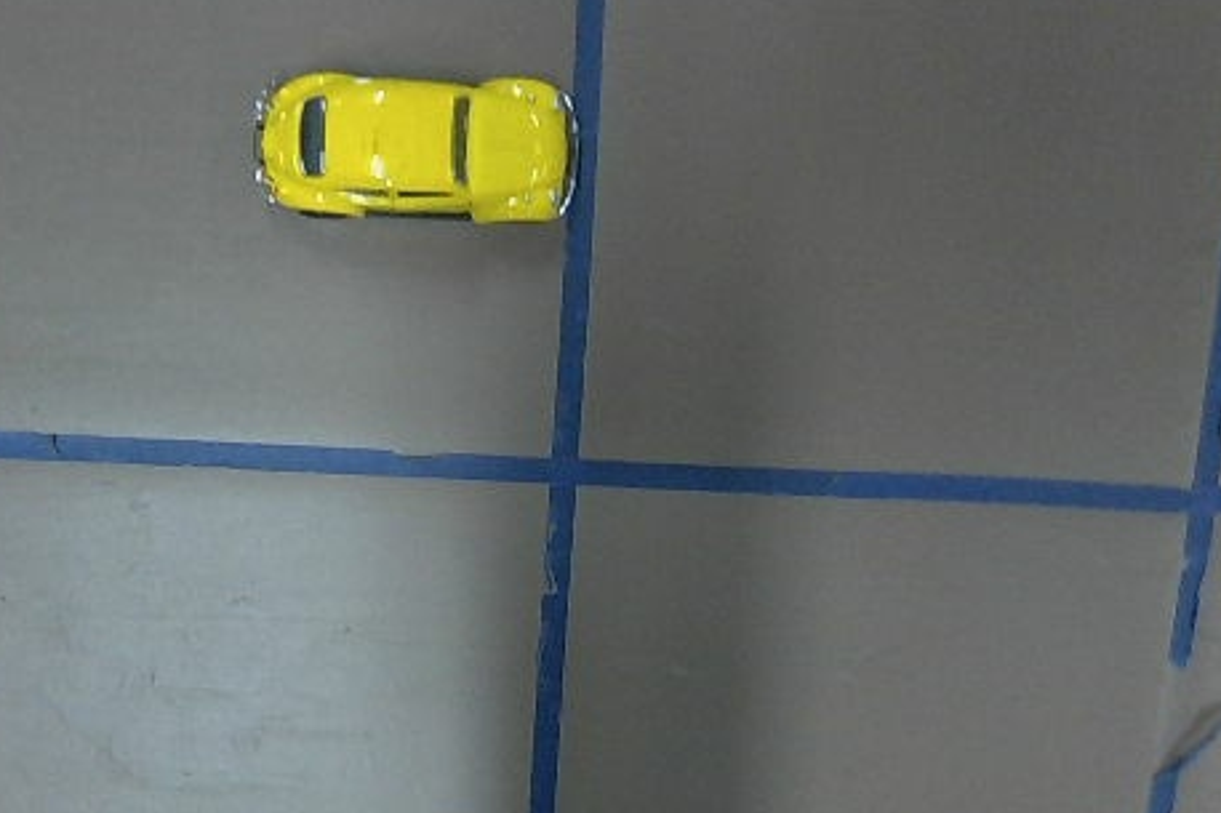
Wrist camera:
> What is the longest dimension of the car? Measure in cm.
11.1 cm.
